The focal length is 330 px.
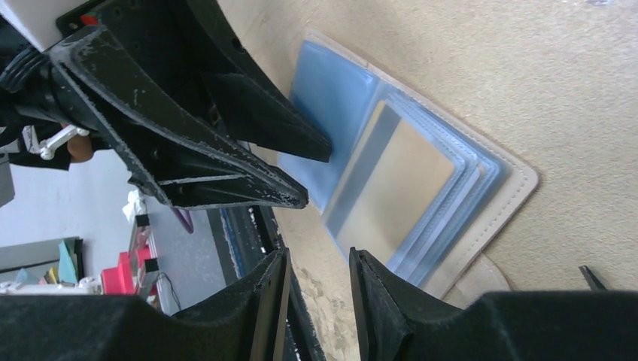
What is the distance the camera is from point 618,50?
3.88 inches

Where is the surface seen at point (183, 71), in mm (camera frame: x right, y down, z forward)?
(-80, -64, 183)

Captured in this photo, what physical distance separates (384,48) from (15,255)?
293.0 cm

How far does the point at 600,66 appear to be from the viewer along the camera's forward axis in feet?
0.335

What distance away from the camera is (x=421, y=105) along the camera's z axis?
15.0 cm

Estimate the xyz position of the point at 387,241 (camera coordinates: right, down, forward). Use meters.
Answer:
(0.031, 0.028, 0.164)

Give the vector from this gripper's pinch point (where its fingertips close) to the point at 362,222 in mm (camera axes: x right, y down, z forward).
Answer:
(22, -6, 29)

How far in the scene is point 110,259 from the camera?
2202 mm

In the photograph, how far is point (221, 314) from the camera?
0.066 m

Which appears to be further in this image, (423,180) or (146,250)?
(146,250)

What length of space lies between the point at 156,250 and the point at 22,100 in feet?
1.967

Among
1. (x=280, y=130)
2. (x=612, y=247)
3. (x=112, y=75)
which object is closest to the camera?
(x=612, y=247)

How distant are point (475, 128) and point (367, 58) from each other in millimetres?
75

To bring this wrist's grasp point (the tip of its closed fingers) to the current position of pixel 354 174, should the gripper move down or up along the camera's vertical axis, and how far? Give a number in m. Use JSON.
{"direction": "up", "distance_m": 0.032}

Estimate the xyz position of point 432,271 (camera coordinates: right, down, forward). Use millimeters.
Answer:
(51, 41, 155)

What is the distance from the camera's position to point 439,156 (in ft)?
0.444

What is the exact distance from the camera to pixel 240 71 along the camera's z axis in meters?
0.179

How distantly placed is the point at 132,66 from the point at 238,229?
0.750ft

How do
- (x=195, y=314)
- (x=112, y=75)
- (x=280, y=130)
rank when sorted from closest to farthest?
(x=195, y=314) → (x=112, y=75) → (x=280, y=130)

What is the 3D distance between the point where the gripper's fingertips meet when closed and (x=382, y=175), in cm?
4.6

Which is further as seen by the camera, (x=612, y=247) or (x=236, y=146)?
(x=236, y=146)

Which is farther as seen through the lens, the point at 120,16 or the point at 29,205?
the point at 29,205

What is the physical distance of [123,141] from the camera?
152mm

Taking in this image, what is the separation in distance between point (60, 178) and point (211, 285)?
2.718 m

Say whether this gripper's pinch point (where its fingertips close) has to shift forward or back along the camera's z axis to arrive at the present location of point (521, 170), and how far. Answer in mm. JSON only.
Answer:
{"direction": "back", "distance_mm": 26}

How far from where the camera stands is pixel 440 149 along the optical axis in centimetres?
13.5

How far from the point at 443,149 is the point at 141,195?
0.806 m
